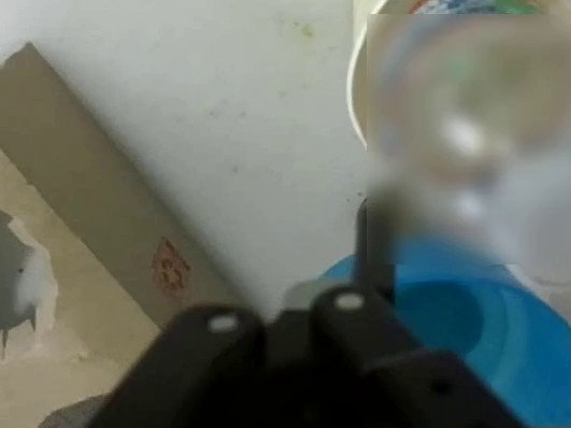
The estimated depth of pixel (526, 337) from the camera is 30 cm.
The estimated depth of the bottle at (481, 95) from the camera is 17 cm.
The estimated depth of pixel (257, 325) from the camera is 12 cm.
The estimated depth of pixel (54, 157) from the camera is 32 cm.
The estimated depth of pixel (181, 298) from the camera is 35 cm.
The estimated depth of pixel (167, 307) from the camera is 34 cm.
